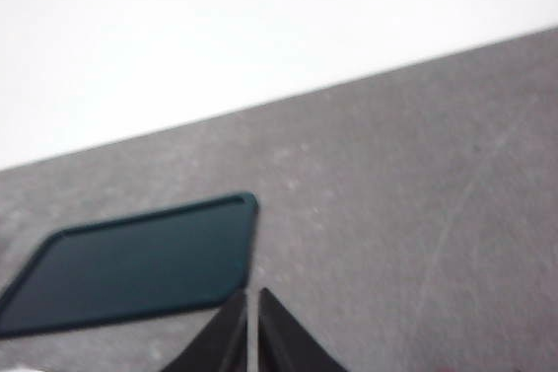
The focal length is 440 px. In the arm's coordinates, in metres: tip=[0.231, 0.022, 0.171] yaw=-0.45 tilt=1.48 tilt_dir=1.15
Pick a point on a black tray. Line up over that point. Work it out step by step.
Black tray: at (129, 275)
Spot straight below the gripper: below the picture
Error right in the picture ~ -0.168 m
Error up in the picture ~ 0.252 m
Picture right, in the arm's axes = (cos(yaw), sin(yaw)) = (cos(-0.45), sin(-0.45)) = (0.900, -0.435)
Picture up, in the arm's axes = (-sin(yaw), cos(yaw)) = (0.435, 0.900)
Move = error right * picture right + error up * picture up = -0.168 * (0.900, -0.435) + 0.252 * (0.435, 0.900) = (-0.042, 0.300) m
Target = tip + move = (0.231, 0.022) + (-0.042, 0.300) = (0.189, 0.322) m
Length of the move = sqrt((-0.042)**2 + 0.300**2) = 0.303 m
Lined up before moving (within 0.02 m)? 0.303 >= 0.02, so no
